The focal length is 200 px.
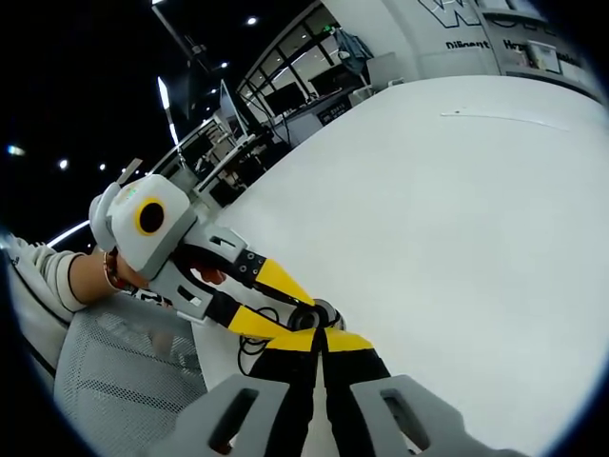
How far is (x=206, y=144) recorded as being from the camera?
292.5 cm

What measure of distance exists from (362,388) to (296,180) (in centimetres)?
38.8

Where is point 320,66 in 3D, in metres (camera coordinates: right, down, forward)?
(0.120, -3.072, 2.759)

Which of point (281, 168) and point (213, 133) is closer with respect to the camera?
point (281, 168)

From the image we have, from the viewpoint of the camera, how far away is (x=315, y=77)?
2.690m

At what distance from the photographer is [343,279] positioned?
171mm

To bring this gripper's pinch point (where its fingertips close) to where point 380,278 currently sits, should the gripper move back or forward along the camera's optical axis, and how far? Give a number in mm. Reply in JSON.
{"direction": "forward", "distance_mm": 27}

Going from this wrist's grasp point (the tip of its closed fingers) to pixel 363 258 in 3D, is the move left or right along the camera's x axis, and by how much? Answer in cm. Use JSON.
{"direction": "right", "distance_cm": 4.1}

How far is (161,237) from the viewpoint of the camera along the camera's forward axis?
0.105 metres

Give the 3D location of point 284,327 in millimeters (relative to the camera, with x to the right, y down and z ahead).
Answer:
(-21, 68, 134)

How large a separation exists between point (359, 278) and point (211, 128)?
565.9cm

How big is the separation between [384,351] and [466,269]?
0.267 ft

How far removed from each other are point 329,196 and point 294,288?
0.560ft

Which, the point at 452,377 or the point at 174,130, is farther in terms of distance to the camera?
the point at 174,130

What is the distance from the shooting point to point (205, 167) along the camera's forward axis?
326.1 cm

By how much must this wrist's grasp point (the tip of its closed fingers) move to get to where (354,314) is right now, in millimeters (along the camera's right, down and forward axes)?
(27, -1, 16)

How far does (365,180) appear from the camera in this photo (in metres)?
0.264

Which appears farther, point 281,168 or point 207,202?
point 207,202

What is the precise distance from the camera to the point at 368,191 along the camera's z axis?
0.242 metres

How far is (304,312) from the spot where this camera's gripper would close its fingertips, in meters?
0.019

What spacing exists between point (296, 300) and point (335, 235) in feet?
0.312

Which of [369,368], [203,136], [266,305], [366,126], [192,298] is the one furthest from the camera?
[203,136]

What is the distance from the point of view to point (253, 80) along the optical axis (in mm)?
3722

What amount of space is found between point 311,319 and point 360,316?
3.6 cm

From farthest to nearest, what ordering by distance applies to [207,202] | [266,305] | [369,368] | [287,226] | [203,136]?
[207,202] → [203,136] → [287,226] → [266,305] → [369,368]

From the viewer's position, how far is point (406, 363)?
9.6 cm

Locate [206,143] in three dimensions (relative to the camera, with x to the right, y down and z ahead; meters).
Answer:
(-1.863, -1.577, 2.915)
